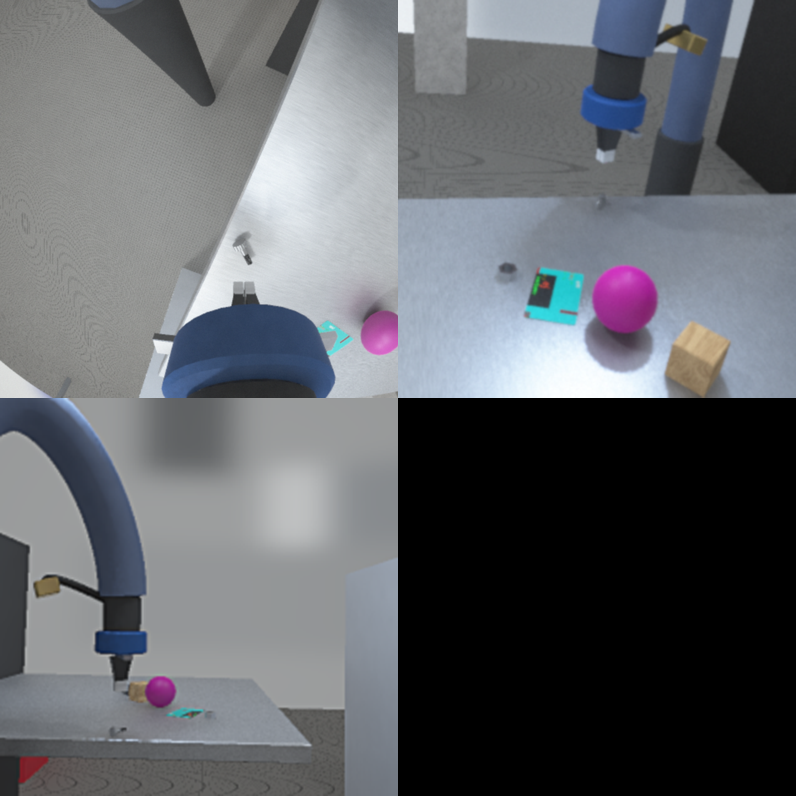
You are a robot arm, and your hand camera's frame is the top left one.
deeper of the point at (x=119, y=325) and the bolt @ (x=240, y=246) - The point at (x=119, y=325).
the ball @ (x=382, y=333) camera distance - 7.5 inches.
the point at (x=141, y=311) depth - 52.6 inches.
sensor-to-point at (x=371, y=145) distance - 7.3 inches.
the point at (x=26, y=187) z-depth - 47.9 inches.
how much farther the point at (x=92, y=298) is than the point at (x=113, y=155) - 11.5 inches.
